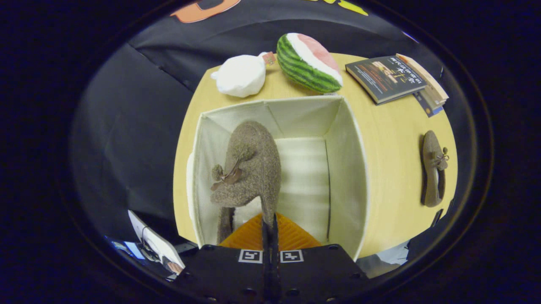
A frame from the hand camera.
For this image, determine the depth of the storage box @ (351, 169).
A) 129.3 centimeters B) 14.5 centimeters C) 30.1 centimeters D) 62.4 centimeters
B

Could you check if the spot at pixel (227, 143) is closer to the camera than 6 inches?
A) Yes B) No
B

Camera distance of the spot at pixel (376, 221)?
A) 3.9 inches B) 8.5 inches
B

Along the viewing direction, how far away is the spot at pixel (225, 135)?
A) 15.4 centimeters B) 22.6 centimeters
B

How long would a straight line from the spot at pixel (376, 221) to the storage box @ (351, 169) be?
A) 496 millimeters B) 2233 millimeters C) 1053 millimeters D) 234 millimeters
D

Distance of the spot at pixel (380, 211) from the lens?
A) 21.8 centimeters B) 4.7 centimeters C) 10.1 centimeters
A

